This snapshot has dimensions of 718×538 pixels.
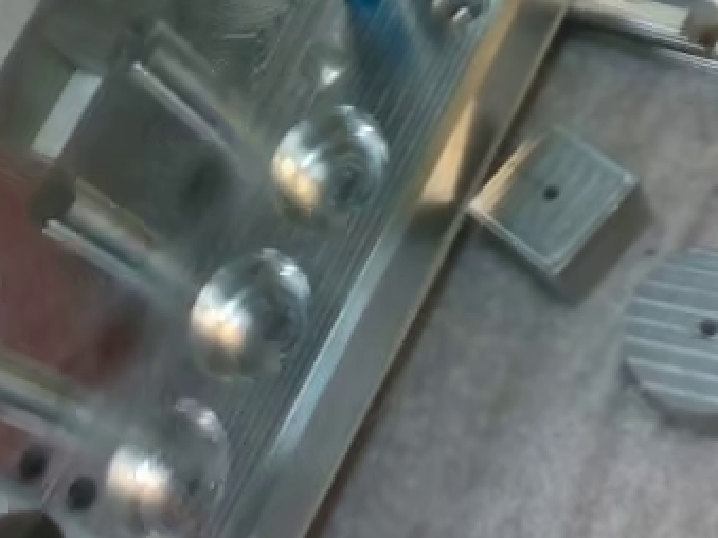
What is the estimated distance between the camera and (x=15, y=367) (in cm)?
39.4

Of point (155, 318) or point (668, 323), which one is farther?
point (155, 318)

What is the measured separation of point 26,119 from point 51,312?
8.9 centimetres

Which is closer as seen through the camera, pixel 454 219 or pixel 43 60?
pixel 454 219

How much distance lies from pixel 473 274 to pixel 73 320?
0.437ft

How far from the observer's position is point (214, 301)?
405 millimetres

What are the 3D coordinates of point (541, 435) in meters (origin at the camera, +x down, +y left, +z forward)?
(0.052, -0.057, 0.407)

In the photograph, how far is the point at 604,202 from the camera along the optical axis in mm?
395

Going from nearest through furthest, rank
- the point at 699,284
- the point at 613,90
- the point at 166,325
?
the point at 699,284, the point at 166,325, the point at 613,90

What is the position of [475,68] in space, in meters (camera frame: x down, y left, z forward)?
(-0.063, -0.036, 0.400)

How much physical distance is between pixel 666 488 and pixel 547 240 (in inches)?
3.20

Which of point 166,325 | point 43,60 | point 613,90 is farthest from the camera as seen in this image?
point 43,60

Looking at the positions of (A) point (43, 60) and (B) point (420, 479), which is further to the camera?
(A) point (43, 60)

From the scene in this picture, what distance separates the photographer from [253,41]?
0.435 m

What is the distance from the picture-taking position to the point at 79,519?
39.7 cm

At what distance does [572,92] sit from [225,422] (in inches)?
6.53

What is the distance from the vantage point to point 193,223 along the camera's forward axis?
41.8 centimetres

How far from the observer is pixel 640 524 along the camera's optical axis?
38.5 cm

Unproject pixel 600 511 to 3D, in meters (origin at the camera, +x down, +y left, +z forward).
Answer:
(0.072, -0.072, 0.391)

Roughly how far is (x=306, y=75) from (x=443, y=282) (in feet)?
0.277

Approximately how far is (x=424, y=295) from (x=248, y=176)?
2.71 inches

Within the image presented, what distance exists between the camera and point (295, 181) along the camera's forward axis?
409 millimetres

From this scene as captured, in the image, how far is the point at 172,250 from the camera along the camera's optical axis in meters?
0.418
